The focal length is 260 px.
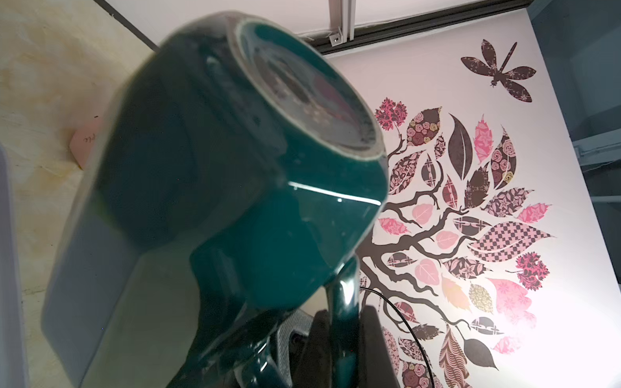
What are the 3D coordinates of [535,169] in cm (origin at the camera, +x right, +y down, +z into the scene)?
(60.1, -6.2, 63.8)

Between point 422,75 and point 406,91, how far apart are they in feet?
0.20

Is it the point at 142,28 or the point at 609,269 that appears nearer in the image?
the point at 142,28

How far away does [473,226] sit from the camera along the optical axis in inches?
25.63

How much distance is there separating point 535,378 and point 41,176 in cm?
98.9

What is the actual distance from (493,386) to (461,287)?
0.749 feet

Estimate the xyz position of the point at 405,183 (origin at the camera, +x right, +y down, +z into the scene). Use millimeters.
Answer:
(256, -27, 680)

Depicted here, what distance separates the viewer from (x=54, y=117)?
336 millimetres

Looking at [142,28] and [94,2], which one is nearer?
[94,2]

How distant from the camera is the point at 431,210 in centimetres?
66.7

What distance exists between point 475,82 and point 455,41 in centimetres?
12.5

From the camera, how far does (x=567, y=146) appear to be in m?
0.63

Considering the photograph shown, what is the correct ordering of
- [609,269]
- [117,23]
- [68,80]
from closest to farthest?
1. [68,80]
2. [117,23]
3. [609,269]

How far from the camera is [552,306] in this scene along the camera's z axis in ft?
2.02

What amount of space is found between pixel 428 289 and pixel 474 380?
226 millimetres

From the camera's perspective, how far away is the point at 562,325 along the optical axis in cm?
61.1

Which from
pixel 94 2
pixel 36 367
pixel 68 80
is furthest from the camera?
pixel 94 2

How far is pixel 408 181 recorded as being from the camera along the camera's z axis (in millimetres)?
679

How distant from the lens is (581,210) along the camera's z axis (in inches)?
24.32

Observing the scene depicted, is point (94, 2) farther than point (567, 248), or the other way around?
point (567, 248)

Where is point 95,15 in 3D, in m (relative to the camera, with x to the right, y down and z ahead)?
(-0.323, -0.255, 0.424)

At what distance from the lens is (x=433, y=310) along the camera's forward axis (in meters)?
0.65

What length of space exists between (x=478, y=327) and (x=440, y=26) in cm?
75.4
